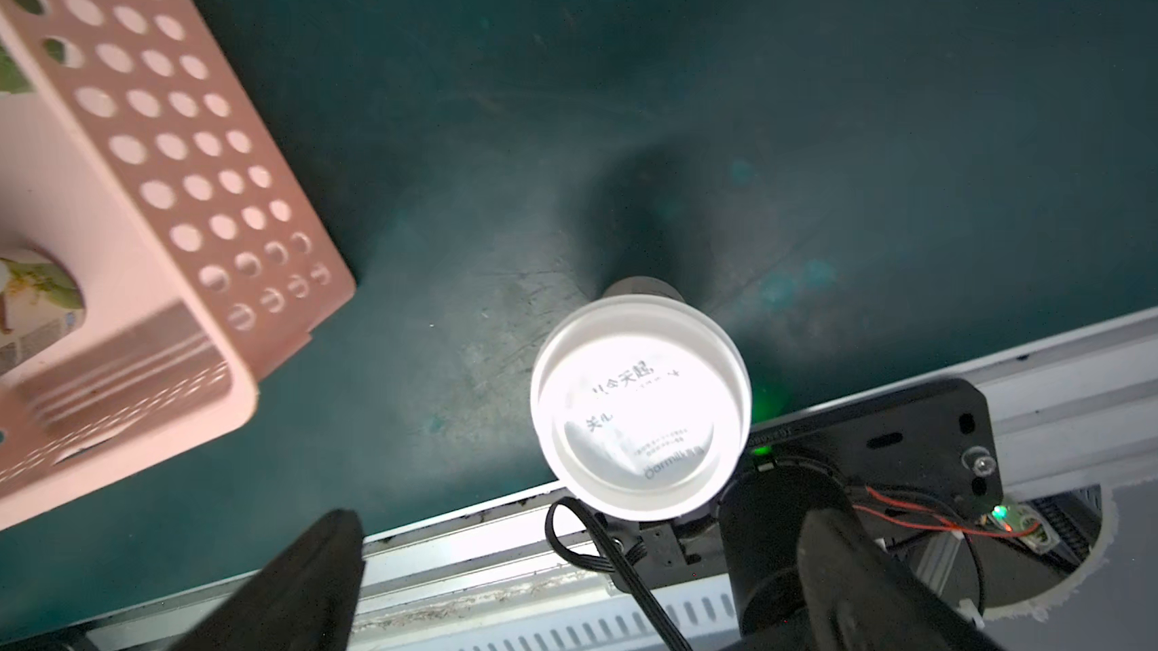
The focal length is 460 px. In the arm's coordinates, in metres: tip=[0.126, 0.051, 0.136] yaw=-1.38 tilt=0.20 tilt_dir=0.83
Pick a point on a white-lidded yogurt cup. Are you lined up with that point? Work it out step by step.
White-lidded yogurt cup: at (643, 401)
Where the gripper would land: (594, 403)
Error right in the image ≈ 0.015 m
Error up in the image ≈ 0.003 m
Image right, in the arm's axes = (cos(yaw), sin(yaw)) = (cos(-1.38), sin(-1.38)) = (0.190, -0.982)
Image up, in the arm's axes = (-sin(yaw), cos(yaw)) = (0.982, 0.190)
Move = error right × image right + error up × image up = 0.015 × (0.190, -0.982) + 0.003 × (0.982, 0.190) = (0.006, -0.014) m
New position = tip + move = (0.126, 0.051) + (0.006, -0.014) = (0.132, 0.037) m
Length of the move = √(0.006² + (-0.014)²) = 0.015 m
Lined up (within 0.02 m)? 0.015 < 0.02, so yes
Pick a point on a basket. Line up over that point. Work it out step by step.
Basket: at (127, 166)
Where the gripper would land: (594, 403)
Error right in the image ≈ -0.141 m
Error up in the image ≈ 0.066 m
Image right, in the arm's axes = (cos(yaw), sin(yaw)) = (cos(-1.38), sin(-1.38)) = (0.190, -0.982)
Image up, in the arm's axes = (-sin(yaw), cos(yaw)) = (0.982, 0.190)
Move = error right × image right + error up × image up = -0.141 × (0.190, -0.982) + 0.066 × (0.982, 0.190) = (0.038, 0.151) m
New position = tip + move = (0.126, 0.051) + (0.038, 0.151) = (0.164, 0.202) m
Length of the move = √(0.038² + 0.151²) = 0.156 m
Lined up before the move (within 0.02 m)? 0.156 ≥ 0.02, so no
